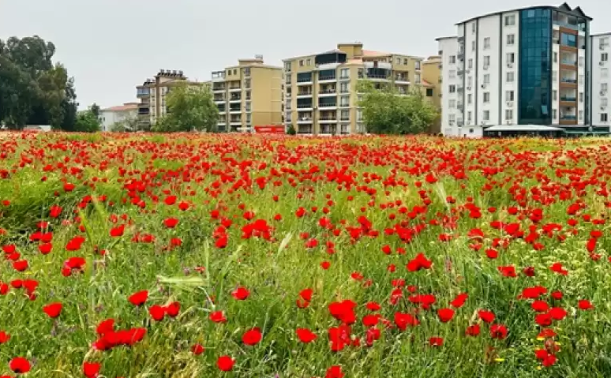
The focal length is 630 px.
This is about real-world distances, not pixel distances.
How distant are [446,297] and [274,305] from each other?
1.03m

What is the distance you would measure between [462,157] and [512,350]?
9.34 m

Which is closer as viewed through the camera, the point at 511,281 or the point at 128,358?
the point at 128,358

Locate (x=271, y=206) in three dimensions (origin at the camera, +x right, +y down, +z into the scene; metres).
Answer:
(-0.34, 0.17, 6.33)

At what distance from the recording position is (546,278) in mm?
3812

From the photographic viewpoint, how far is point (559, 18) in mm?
69820

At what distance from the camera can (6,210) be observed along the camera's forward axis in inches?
249

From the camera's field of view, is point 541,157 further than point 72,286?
Yes

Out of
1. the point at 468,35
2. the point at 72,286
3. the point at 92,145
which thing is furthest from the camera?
the point at 468,35

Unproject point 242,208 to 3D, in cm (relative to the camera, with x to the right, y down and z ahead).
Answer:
(-53, 17, 537)

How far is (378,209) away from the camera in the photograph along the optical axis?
630 centimetres

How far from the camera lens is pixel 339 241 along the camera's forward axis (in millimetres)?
4922

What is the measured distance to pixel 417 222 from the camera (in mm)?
5924

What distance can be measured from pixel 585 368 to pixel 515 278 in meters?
0.79

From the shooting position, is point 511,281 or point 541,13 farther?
point 541,13

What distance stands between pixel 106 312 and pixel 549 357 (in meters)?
2.03

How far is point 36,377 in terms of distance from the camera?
2.54m

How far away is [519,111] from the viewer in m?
68.5

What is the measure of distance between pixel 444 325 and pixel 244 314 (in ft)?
3.57

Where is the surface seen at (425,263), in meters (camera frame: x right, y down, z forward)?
(0.62, 0.38, 3.27)

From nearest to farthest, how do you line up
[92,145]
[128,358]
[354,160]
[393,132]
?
[128,358]
[354,160]
[92,145]
[393,132]

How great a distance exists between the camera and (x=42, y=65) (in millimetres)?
69977

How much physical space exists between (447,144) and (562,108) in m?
58.7
